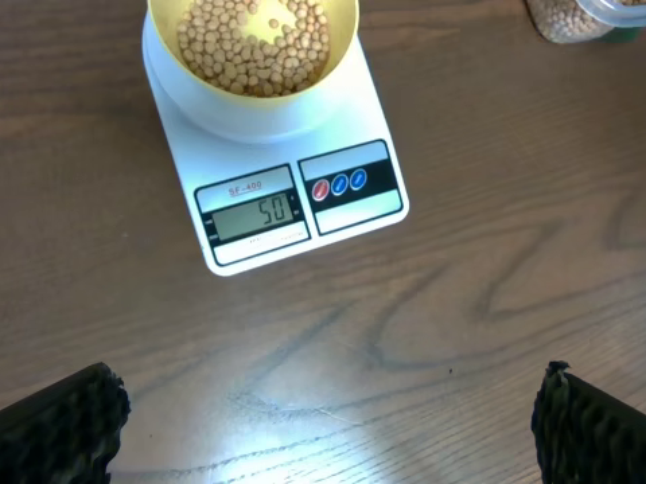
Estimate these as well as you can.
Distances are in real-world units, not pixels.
Measure the straight-line distance from the point at (133, 100) to the point at (602, 455). A rough figure will do. Don't use digits. thirty-three centimetres
What's the z-distance of the point at (255, 335) from the camera? A rough figure will do. Don't use digits. thirty-one centimetres
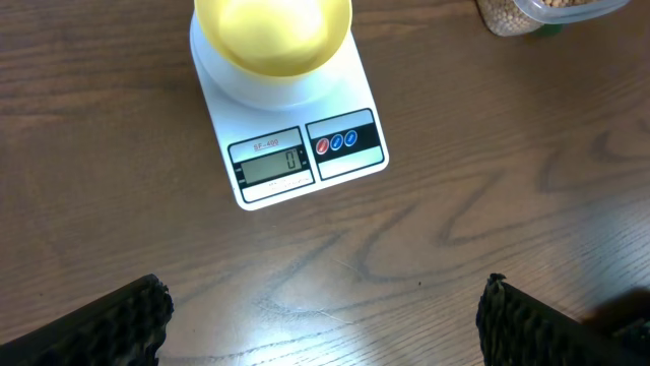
Measure the straight-line distance from the point at (610, 289) to the point at (587, 253). A rough figure will do. Don't use digits. five centimetres
What's the z-distance of the point at (587, 253) from the camera? A rough figure will do. Don't use digits. thirty-eight centimetres
